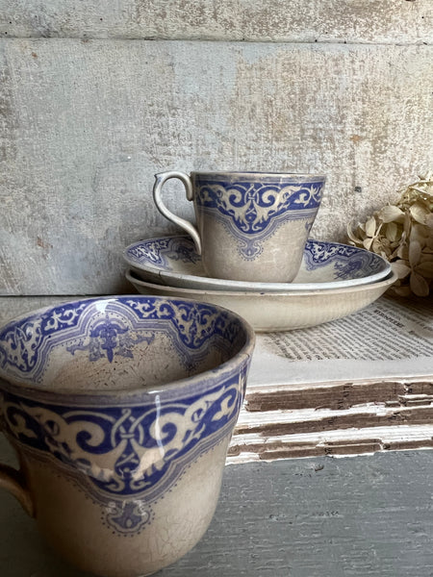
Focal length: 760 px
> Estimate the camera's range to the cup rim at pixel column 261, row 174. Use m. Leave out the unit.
0.447
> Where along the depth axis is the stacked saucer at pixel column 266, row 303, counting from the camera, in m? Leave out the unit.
0.427
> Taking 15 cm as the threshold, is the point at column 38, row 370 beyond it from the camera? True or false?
true
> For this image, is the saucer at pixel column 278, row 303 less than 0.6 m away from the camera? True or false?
true
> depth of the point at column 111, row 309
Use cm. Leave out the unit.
38.1
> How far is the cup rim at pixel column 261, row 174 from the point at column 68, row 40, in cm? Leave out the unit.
18.2
